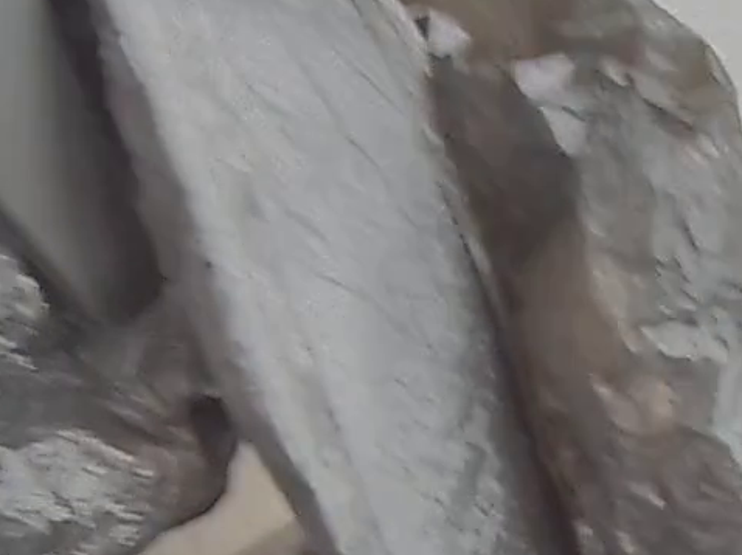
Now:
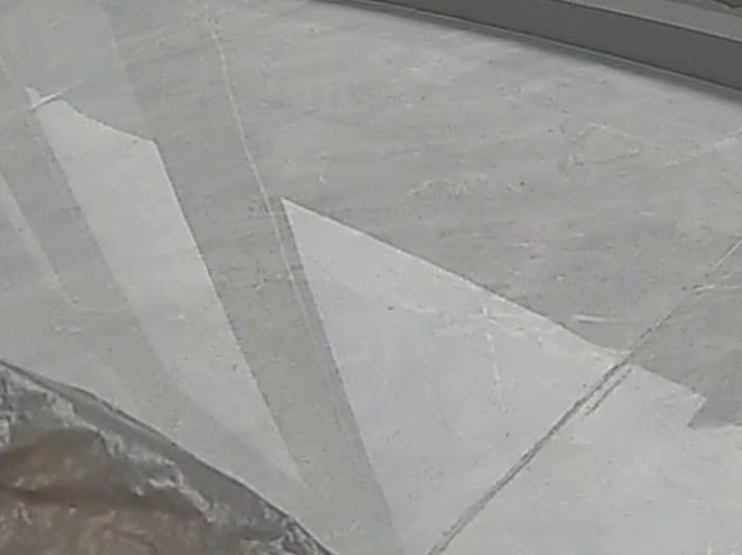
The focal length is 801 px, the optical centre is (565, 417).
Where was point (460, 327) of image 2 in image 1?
out of view
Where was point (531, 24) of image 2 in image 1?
out of view
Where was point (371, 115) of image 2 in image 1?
out of view
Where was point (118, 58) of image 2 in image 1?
out of view
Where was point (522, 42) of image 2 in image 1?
out of view
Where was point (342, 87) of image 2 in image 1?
out of view
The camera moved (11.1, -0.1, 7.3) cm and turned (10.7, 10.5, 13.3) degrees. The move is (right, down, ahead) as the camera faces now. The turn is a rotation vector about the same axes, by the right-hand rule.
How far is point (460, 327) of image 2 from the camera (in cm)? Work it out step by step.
Same point in image 1: out of view, so can't triangulate
Depth by eye ≈ 49.0 cm
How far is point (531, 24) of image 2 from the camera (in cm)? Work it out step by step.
Same point in image 1: out of view, so can't triangulate
Depth by eye ≈ 76.9 cm
